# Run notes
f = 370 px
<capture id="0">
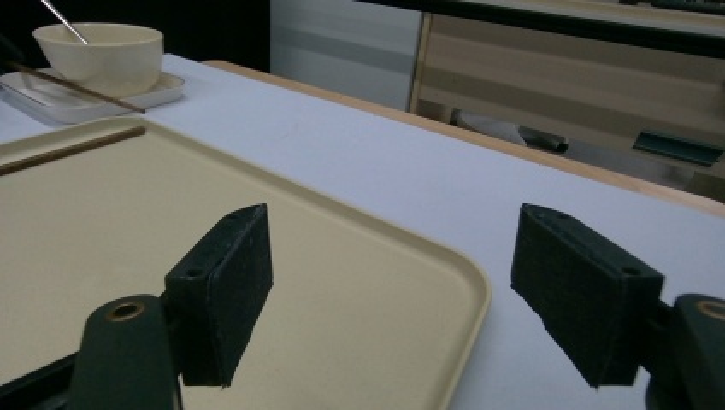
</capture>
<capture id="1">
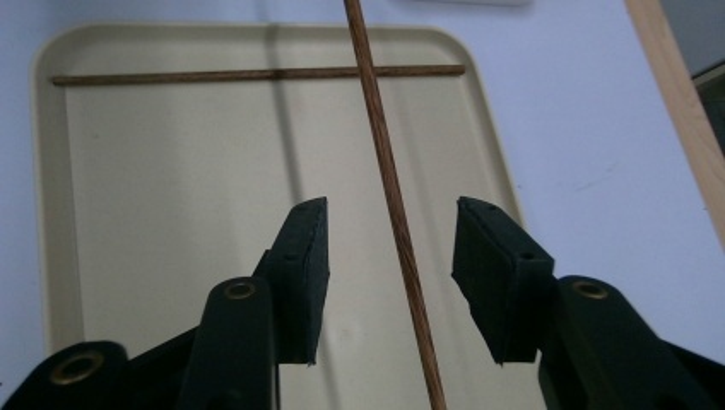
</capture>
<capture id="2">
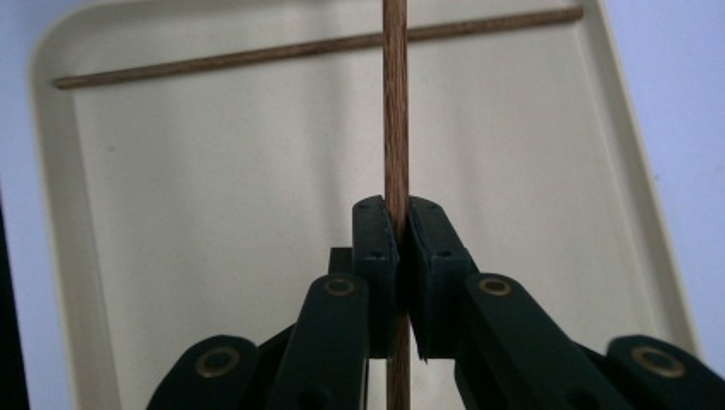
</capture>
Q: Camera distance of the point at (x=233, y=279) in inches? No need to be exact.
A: roughly 6 inches
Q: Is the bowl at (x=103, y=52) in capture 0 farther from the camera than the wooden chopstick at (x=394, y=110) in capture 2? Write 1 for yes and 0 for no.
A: 1
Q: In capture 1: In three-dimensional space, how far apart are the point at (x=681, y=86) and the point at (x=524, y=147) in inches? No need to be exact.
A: roughly 10 inches
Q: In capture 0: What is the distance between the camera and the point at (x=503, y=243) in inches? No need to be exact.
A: roughly 11 inches
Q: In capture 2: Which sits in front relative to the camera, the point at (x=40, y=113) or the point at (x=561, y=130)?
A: the point at (x=40, y=113)
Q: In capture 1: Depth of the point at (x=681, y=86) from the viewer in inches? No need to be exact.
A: roughly 15 inches
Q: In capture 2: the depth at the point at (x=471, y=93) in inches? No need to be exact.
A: roughly 7 inches
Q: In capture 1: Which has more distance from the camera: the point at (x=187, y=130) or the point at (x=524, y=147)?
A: the point at (x=524, y=147)
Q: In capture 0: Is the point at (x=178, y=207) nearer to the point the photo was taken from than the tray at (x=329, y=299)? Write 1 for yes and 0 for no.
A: 0
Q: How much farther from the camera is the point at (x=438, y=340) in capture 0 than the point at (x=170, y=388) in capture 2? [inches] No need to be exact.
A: 6 inches
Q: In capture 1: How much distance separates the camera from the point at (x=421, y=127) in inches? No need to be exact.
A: roughly 10 inches
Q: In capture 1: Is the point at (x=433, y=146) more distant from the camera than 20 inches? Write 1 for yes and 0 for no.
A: 0
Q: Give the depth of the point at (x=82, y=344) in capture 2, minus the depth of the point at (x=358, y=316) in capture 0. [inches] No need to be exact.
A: -2 inches
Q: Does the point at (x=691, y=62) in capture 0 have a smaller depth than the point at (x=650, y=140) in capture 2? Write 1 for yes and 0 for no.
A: 0
